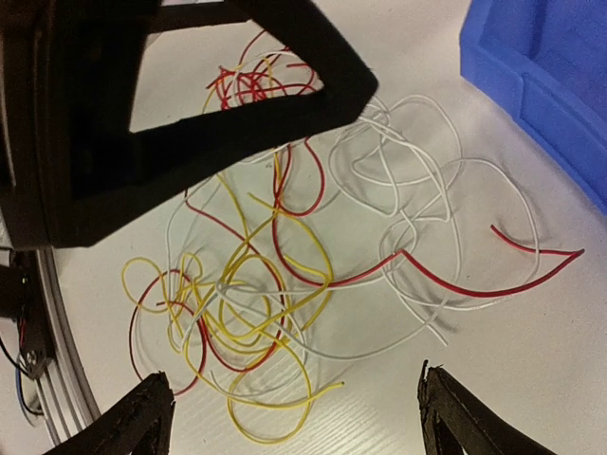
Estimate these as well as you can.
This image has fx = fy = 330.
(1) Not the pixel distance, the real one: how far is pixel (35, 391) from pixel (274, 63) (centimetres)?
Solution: roughly 43.2 centimetres
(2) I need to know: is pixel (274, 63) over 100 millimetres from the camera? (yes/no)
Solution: yes
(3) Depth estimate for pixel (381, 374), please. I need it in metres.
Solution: roughly 0.156 metres
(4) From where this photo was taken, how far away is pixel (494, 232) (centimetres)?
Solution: roughly 15.2 centimetres
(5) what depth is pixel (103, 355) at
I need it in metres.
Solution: roughly 0.236 metres
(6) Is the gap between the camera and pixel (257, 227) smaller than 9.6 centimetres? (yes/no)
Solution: no
